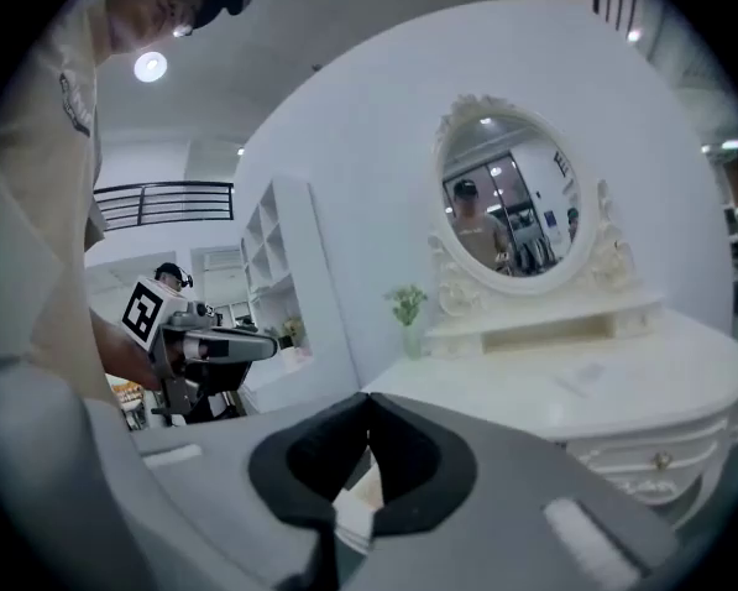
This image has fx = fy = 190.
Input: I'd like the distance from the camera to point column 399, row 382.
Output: 52.7 centimetres
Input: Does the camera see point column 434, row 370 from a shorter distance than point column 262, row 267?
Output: Yes
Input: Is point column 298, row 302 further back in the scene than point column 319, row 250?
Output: No
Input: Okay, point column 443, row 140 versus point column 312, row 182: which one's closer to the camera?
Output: Point column 443, row 140
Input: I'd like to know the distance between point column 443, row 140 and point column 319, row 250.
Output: 92.4 centimetres
